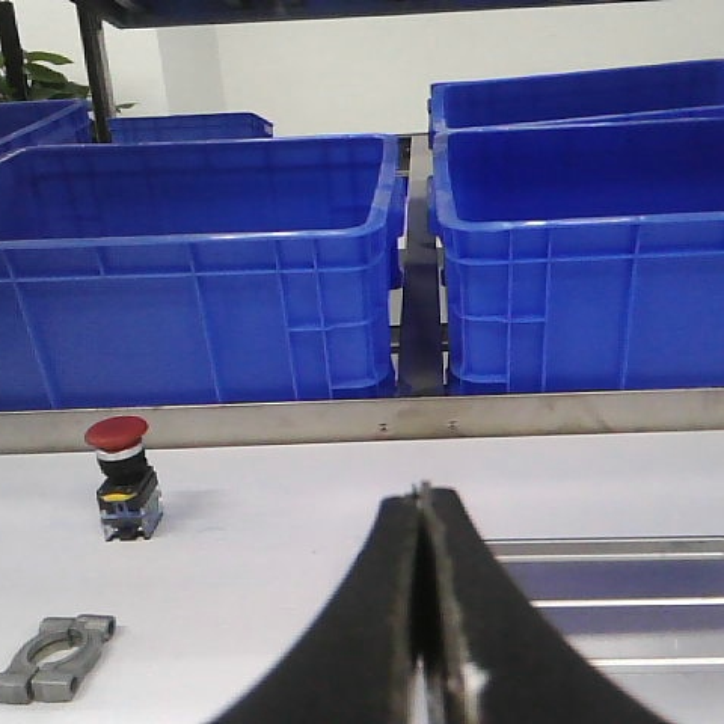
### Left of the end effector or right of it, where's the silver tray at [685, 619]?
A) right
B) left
A

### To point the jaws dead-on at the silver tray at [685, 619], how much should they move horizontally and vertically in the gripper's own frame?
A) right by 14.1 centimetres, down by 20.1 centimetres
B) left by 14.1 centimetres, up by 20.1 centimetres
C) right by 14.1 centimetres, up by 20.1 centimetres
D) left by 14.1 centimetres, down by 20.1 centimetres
A

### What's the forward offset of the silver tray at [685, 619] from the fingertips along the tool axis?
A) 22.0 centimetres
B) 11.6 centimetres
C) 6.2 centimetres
A

